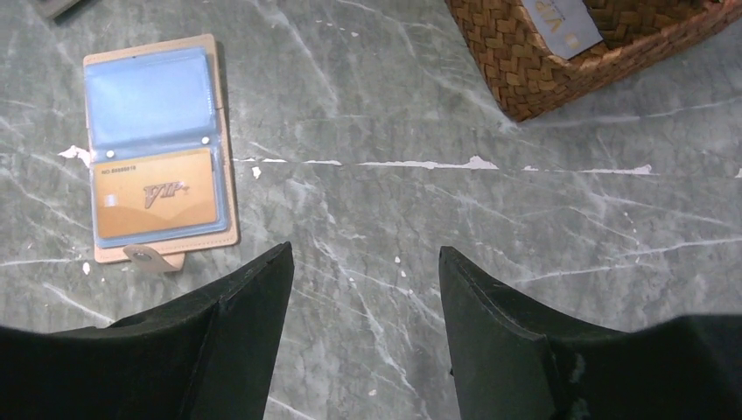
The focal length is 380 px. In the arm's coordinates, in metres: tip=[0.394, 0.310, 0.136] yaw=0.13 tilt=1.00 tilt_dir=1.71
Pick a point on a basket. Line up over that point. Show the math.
Basket: at (691, 19)
Going straight down, the gripper lands at: (372, 256)
Offset right in the picture ≈ 0.172 m
Offset up in the picture ≈ 0.125 m
Picture right, in the arm's axes = (cos(yaw), sin(yaw)) = (cos(0.13), sin(0.13)) = (0.992, 0.130)
Picture up, in the arm's axes = (-sin(yaw), cos(yaw)) = (-0.130, 0.992)
Move = offset right × picture right + offset up × picture up = 0.172 × (0.992, 0.130) + 0.125 × (-0.130, 0.992) = (0.154, 0.146) m
Goal = tip + move = (0.394, 0.310) + (0.154, 0.146) = (0.548, 0.456) m
Length of the move = √(0.154² + 0.146²) = 0.212 m
Lined up before the move (within 0.02 m)? 0.212 ≥ 0.02, so no
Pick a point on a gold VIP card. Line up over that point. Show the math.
Gold VIP card: at (156, 196)
Going straight down, the gripper lands at: (372, 256)
Offset right in the picture ≈ -0.156 m
Offset up in the picture ≈ 0.042 m
Picture right, in the arm's axes = (cos(yaw), sin(yaw)) = (cos(0.13), sin(0.13)) = (0.992, 0.130)
Picture up, in the arm's axes = (-sin(yaw), cos(yaw)) = (-0.130, 0.992)
Move = offset right × picture right + offset up × picture up = -0.156 × (0.992, 0.130) + 0.042 × (-0.130, 0.992) = (-0.160, 0.021) m
Goal = tip + move = (0.394, 0.310) + (-0.160, 0.021) = (0.234, 0.331) m
Length of the move = √((-0.160)² + 0.021²) = 0.161 m
Lined up before the move (within 0.02 m)? 0.161 ≥ 0.02, so no
